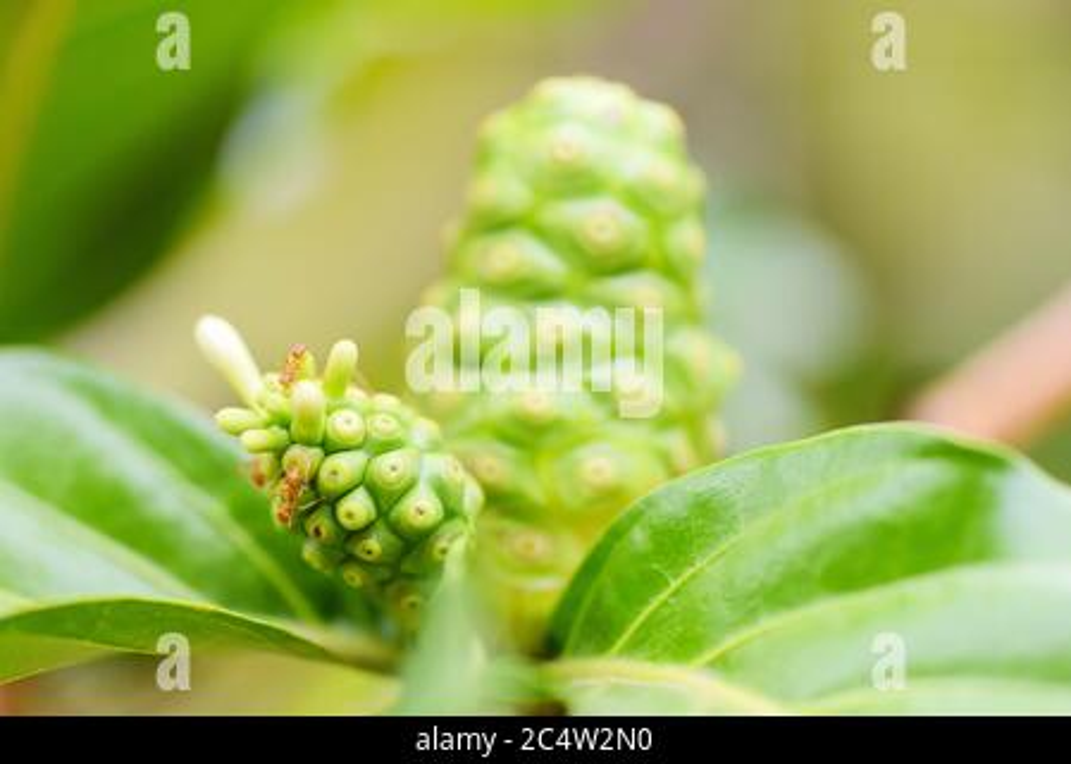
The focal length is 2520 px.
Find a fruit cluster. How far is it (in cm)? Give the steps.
Position in the image: (347, 469)
Edge pixels: (206, 318), (440, 571)
Size in pixels = √((440 - 206)² + (571 - 318)²) = 345 px
Physical size ≈ 3.4 cm
Depth = focal length · physical size / size in pixels = 2520 · 3.4 / 345 = 24.8 cm
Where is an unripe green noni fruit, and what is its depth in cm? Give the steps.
Position in the image: (576, 316)
Edge pixels: (528, 641), (599, 82)
Size in pixels = √((599 - 528)² + (641 - 82)²) = 563 px
Physical size ≈ 6.4 cm
Depth = focal length · physical size / size in pixels = 2520 · 6.4 / 563 = 28.6 cm
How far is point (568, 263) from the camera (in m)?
0.29
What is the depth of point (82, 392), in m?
0.28
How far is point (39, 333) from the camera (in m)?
0.37
